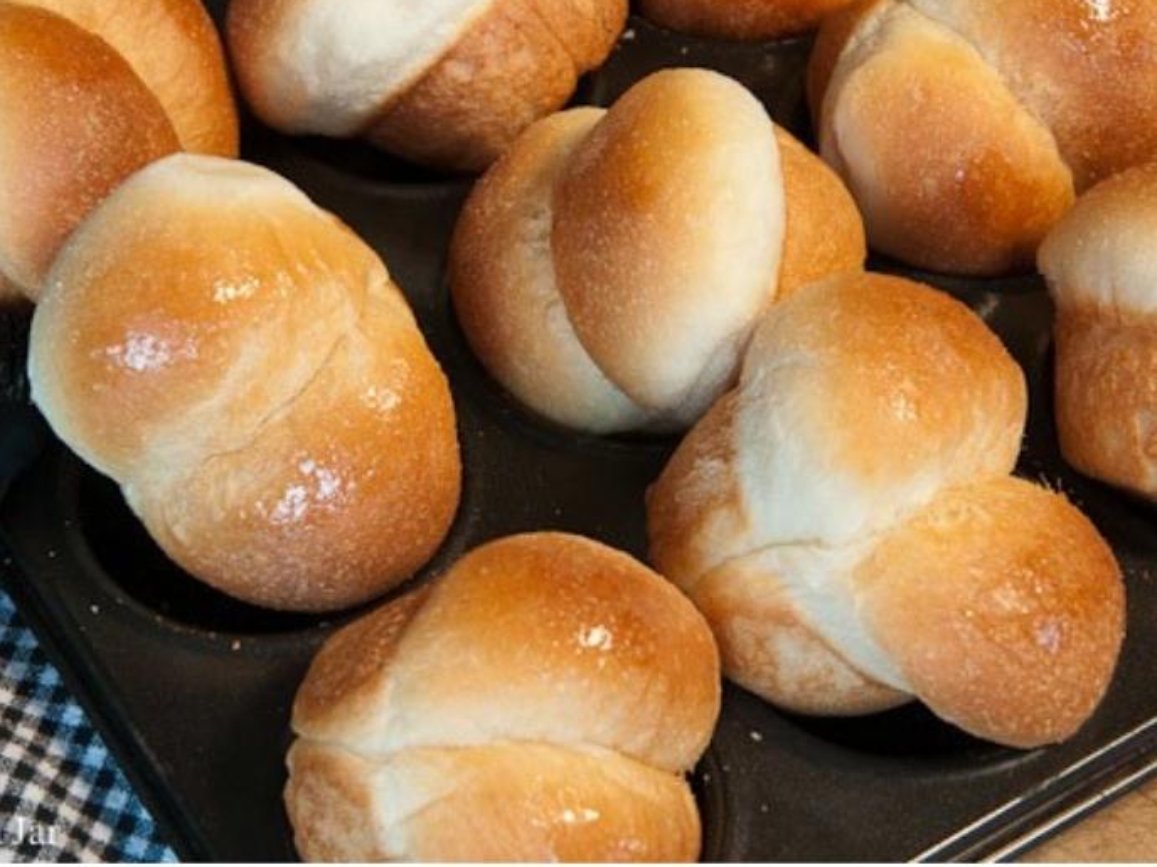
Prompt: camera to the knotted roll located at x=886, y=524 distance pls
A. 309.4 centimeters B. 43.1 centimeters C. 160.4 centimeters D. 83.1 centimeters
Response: B.

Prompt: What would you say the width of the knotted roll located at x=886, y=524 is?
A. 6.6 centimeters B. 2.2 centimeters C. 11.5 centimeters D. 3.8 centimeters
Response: A.

